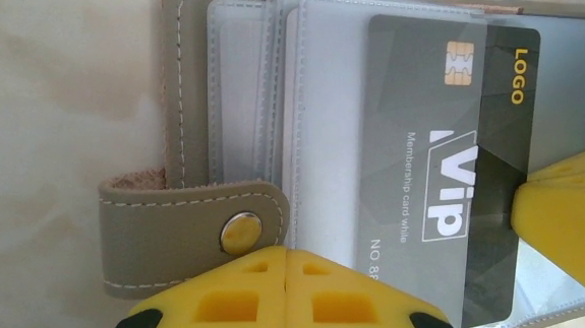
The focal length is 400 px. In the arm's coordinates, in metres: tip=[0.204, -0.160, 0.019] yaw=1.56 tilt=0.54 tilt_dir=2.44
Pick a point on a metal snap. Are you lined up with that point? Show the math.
Metal snap: at (240, 234)
Spot straight below the gripper: (271, 254)
Gap right in the picture ≈ -0.013 m
Gap up in the picture ≈ 0.012 m
Picture right, in the arm's axes = (cos(yaw), sin(yaw)) = (cos(1.56), sin(1.56)) = (0.011, 1.000)
Picture up, in the arm's axes = (-sin(yaw), cos(yaw)) = (-1.000, 0.011)
Move = gap right × picture right + gap up × picture up = -0.013 × (0.011, 1.000) + 0.012 × (-1.000, 0.011) = (-0.012, -0.013) m
Target = tip + move = (0.204, -0.160) + (-0.012, -0.013) = (0.192, -0.173) m
Distance to move = √((-0.012)² + (-0.013)²) = 0.018 m
Lined up (within 0.02 m)? 0.018 < 0.02, so yes
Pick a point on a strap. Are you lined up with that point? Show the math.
Strap: at (168, 232)
Spot straight below the gripper: (271, 254)
Gap right in the picture ≈ -0.027 m
Gap up in the picture ≈ 0.014 m
Picture right, in the arm's axes = (cos(yaw), sin(yaw)) = (cos(1.56), sin(1.56)) = (0.011, 1.000)
Picture up, in the arm's axes = (-sin(yaw), cos(yaw)) = (-1.000, 0.011)
Move = gap right × picture right + gap up × picture up = -0.027 × (0.011, 1.000) + 0.014 × (-1.000, 0.011) = (-0.014, -0.027) m
Target = tip + move = (0.204, -0.160) + (-0.014, -0.027) = (0.190, -0.187) m
Distance to move = √((-0.014)² + (-0.027)²) = 0.030 m
Lined up (within 0.02 m)? 0.030 ≥ 0.02, so no
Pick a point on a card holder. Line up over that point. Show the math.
Card holder: at (193, 79)
Spot straight below the gripper: (271, 254)
Gap right in the picture ≈ -0.020 m
Gap up in the picture ≈ 0.044 m
Picture right, in the arm's axes = (cos(yaw), sin(yaw)) = (cos(1.56), sin(1.56)) = (0.011, 1.000)
Picture up, in the arm's axes = (-sin(yaw), cos(yaw)) = (-1.000, 0.011)
Move = gap right × picture right + gap up × picture up = -0.020 × (0.011, 1.000) + 0.044 × (-1.000, 0.011) = (-0.044, -0.020) m
Target = tip + move = (0.204, -0.160) + (-0.044, -0.020) = (0.160, -0.180) m
Distance to move = √((-0.044)² + (-0.020)²) = 0.048 m
Lined up to begin with (within 0.02 m)? 0.048 ≥ 0.02, so no
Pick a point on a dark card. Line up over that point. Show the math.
Dark card: at (443, 150)
Spot straight below the gripper: (271, 254)
Gap right in the picture ≈ 0.044 m
Gap up in the picture ≈ 0.026 m
Picture right, in the arm's axes = (cos(yaw), sin(yaw)) = (cos(1.56), sin(1.56)) = (0.011, 1.000)
Picture up, in the arm's axes = (-sin(yaw), cos(yaw)) = (-1.000, 0.011)
Move = gap right × picture right + gap up × picture up = 0.044 × (0.011, 1.000) + 0.026 × (-1.000, 0.011) = (-0.026, 0.044) m
Target = tip + move = (0.204, -0.160) + (-0.026, 0.044) = (0.178, -0.116) m
Distance to move = √((-0.026)² + 0.044²) = 0.051 m
Lined up to begin with (within 0.02 m)? 0.051 ≥ 0.02, so no
